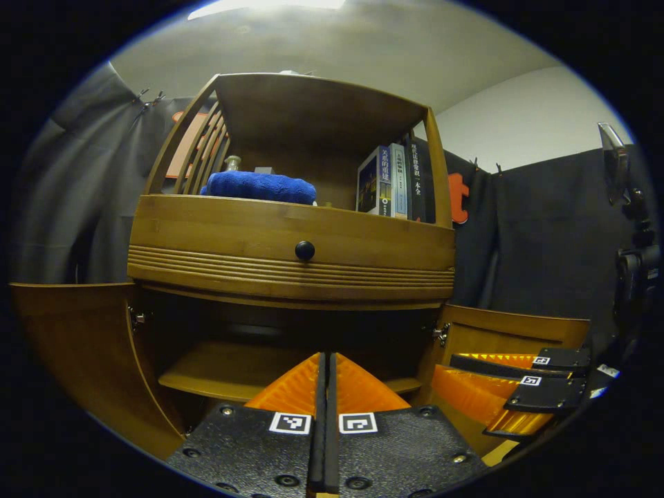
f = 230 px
[request] Who is nearer to the camera, pixel x=280, y=293 or the wooden shelf at x=228, y=371?
[reply] pixel x=280, y=293
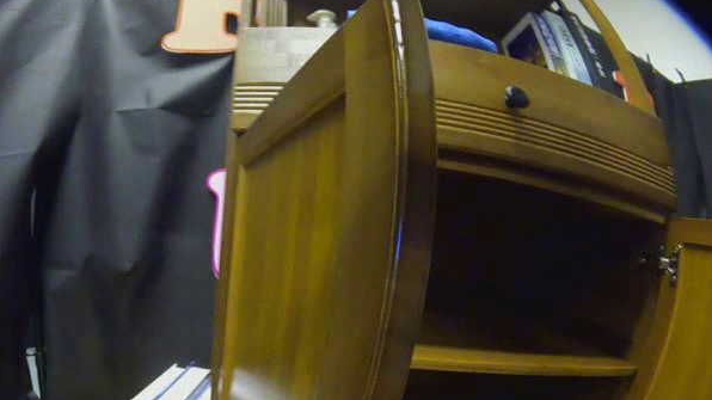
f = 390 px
[request] Who is nearer to the camera, pixel x=22, y=309 or pixel x=501, y=154?
[reply] pixel x=501, y=154
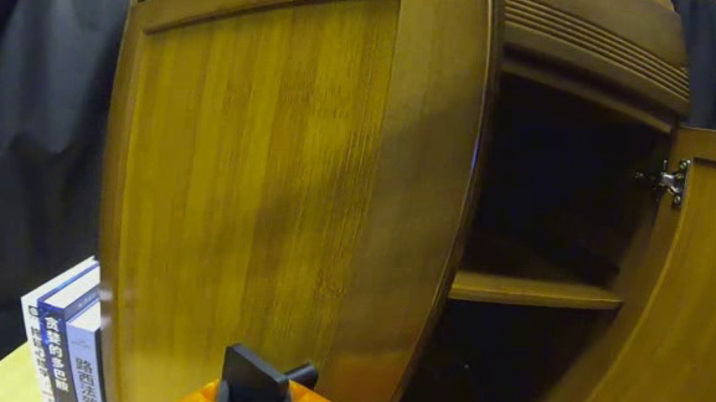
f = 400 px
[request] Who is nearer to the camera, the inner shelf at x=532, y=289 or pixel x=580, y=334?
[reply] the inner shelf at x=532, y=289
